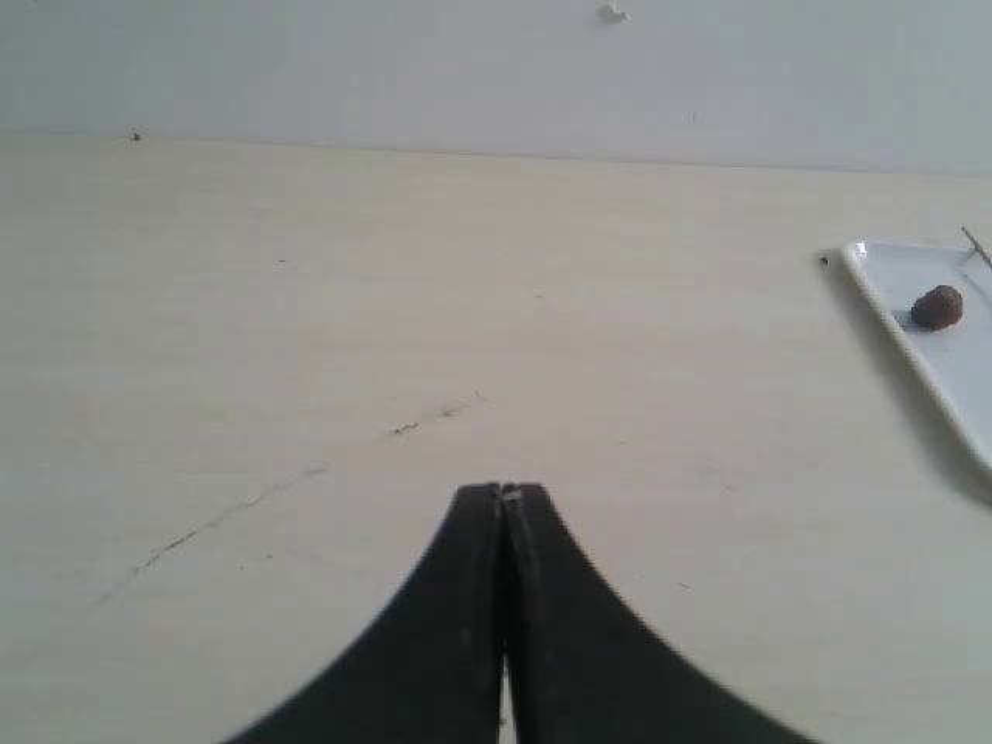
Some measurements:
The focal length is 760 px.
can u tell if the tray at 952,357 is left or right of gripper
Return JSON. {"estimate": "right"}
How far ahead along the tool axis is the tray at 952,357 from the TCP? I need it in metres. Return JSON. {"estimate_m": 0.328}
